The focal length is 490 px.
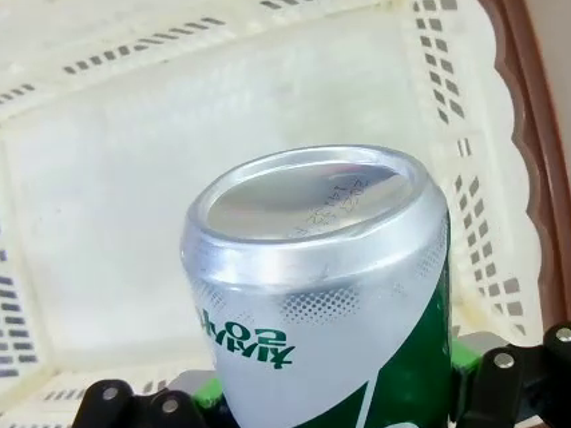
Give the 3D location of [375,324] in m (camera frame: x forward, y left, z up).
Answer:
(0.087, -0.016, -0.021)

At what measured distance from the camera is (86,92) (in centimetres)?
37.7

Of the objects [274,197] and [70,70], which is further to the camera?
[70,70]

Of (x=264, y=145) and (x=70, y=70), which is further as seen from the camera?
(x=264, y=145)

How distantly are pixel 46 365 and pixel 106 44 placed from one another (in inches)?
11.67

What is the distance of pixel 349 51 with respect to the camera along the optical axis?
34.4 cm

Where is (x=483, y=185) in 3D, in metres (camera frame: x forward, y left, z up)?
(0.226, -0.098, 0.014)

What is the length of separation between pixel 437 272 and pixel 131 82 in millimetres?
338

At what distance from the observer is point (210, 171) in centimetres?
36.9

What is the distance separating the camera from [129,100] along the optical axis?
0.373 meters

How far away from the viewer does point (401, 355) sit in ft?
0.301

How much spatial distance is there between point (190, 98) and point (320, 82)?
102mm

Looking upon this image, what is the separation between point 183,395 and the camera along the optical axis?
4.41 inches

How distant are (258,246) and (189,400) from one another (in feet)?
0.162

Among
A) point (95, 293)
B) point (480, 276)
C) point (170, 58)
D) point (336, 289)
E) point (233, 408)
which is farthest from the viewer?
point (95, 293)

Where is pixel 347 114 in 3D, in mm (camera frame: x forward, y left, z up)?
(351, -45, 73)

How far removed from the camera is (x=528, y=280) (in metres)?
0.167

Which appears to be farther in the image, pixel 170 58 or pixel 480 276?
pixel 170 58

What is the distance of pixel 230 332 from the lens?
0.093 meters

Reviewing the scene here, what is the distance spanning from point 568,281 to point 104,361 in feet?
1.235

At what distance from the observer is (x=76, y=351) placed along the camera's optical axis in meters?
0.403

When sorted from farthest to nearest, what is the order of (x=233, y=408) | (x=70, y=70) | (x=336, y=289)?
(x=70, y=70), (x=233, y=408), (x=336, y=289)
